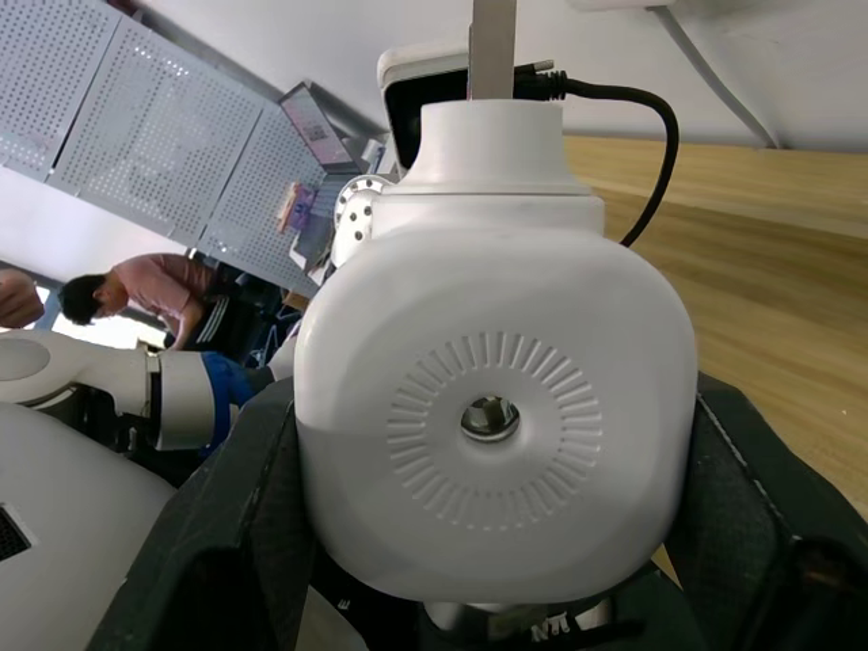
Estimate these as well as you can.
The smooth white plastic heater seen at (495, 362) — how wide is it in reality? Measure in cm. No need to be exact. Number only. 5
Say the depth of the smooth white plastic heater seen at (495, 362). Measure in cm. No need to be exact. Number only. 7
